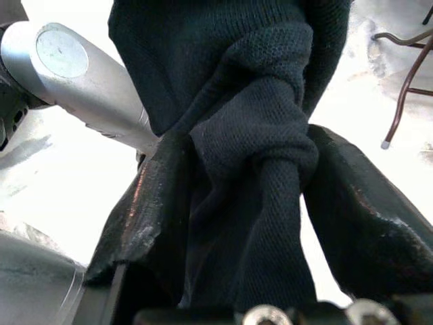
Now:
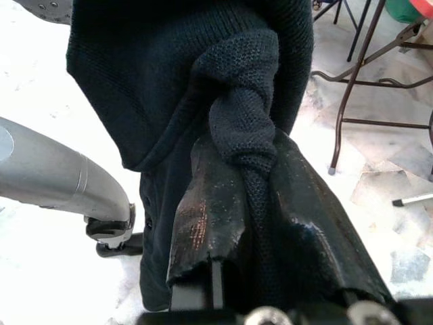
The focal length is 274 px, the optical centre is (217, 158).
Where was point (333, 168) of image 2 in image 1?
[387, 142]
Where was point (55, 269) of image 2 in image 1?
[101, 206]
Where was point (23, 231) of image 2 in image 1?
[74, 169]
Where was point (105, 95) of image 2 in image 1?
moved
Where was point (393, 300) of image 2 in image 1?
on the gripper
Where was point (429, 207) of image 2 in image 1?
out of view
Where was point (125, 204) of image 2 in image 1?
hidden
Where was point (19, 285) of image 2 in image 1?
[70, 216]
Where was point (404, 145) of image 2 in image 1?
out of view
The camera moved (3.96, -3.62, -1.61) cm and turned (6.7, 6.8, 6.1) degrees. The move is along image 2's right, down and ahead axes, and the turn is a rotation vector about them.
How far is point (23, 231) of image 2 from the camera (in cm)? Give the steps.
In image 1: (74, 169)
Lens distortion: small
With the camera's turn undone = (74, 169) rotated by (-6.7, -6.8, -6.1) degrees = (31, 222)
Parallax in y = 222 - 231 = -9 px, too small to triangulate
Depth by eye ≈ 85.6 cm
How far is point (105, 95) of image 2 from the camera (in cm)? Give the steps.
In image 1: it moved, so can't triangulate
Depth by eye ≈ 11.2 cm
